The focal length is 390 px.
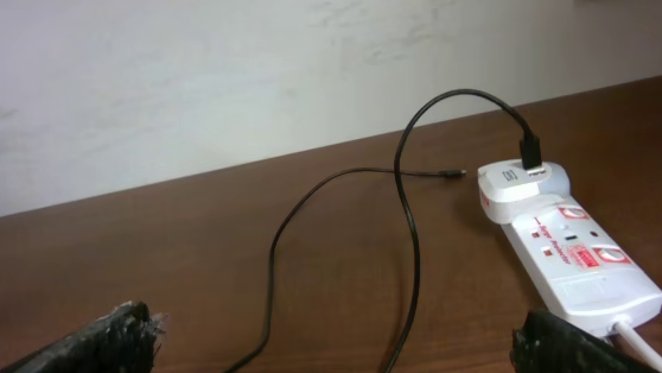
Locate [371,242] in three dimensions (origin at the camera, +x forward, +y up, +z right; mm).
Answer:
(397, -58, 42)

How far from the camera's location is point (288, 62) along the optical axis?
0.57 meters

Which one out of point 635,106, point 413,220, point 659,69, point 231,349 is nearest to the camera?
point 231,349

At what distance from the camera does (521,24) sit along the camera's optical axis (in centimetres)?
53.9

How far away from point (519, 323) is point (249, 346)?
21.1 centimetres

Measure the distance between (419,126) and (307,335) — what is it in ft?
1.33

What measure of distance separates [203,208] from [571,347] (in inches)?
20.84

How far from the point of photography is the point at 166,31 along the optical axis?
554mm

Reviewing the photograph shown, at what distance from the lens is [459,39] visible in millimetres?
551

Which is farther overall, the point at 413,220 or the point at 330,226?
the point at 330,226

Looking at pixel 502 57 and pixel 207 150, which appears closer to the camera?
pixel 502 57

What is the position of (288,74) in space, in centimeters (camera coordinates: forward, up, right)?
(58.1, 16.9, -6.3)

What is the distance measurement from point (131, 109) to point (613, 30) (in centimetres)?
73.5

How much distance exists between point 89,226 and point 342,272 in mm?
440

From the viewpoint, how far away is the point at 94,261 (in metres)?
0.50

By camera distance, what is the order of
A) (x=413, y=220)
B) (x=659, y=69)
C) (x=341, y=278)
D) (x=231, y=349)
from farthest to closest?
(x=659, y=69) > (x=413, y=220) > (x=341, y=278) > (x=231, y=349)

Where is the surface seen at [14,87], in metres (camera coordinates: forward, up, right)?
(0.596, 0.152, -0.486)

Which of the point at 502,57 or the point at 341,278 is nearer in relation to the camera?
the point at 341,278

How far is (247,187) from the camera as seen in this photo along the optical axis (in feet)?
1.89

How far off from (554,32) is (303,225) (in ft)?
1.49

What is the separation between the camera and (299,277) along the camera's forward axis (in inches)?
14.88

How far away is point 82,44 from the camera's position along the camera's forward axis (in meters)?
0.56

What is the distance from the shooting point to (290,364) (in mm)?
296
